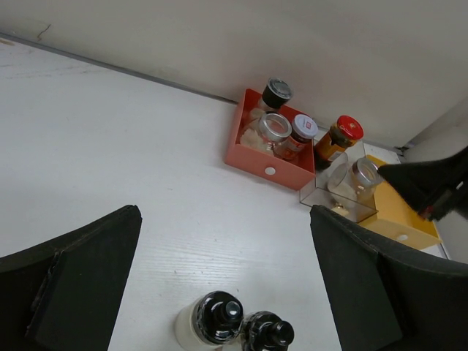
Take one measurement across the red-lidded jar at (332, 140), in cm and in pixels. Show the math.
Physical span ≈ 5.6 cm
Endpoints: (326, 133), (342, 152)
Apparent span = √((342 - 326)² + (152 - 133)²) = 25 px
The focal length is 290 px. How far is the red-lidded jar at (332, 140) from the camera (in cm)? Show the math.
Distance from the camera = focal length · physical span / apparent span = 290 · 5.6 / 25 = 65.0 cm
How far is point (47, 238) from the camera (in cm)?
39.5
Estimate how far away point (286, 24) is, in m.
0.580
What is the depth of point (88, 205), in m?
0.441
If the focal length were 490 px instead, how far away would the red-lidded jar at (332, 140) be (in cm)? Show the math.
Distance from the camera = focal length · physical span / apparent span = 490 · 5.6 / 25 = 109.8 cm
